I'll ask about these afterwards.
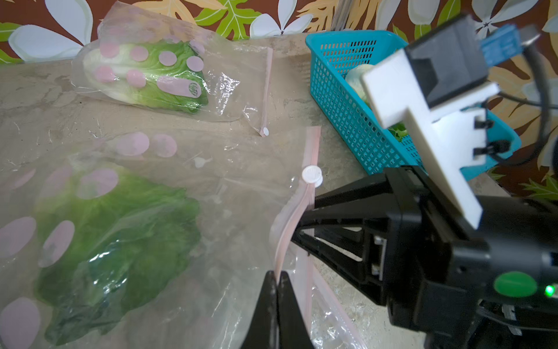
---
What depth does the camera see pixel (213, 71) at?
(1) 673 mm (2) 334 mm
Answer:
(2) 334 mm
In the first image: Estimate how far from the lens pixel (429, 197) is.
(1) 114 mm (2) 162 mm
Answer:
(1) 114 mm
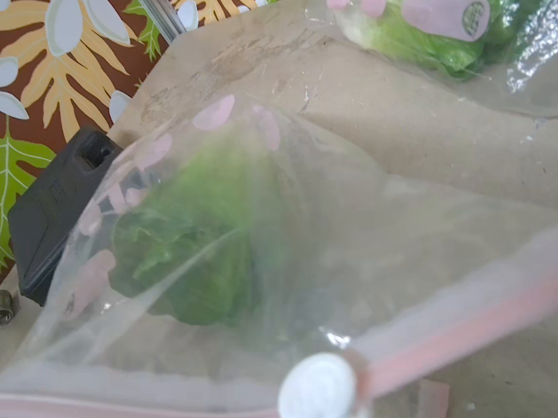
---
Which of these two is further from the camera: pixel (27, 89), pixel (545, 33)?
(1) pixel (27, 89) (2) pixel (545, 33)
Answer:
(1) pixel (27, 89)
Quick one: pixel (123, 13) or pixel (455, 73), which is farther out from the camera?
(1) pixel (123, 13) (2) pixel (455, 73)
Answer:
(1) pixel (123, 13)
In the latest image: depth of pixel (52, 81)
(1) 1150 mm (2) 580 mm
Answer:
(2) 580 mm
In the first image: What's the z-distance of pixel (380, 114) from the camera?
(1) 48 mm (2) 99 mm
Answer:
(2) 99 mm
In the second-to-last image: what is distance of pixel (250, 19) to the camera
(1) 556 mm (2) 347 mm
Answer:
(1) 556 mm
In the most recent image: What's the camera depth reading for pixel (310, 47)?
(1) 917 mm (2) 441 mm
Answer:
(2) 441 mm
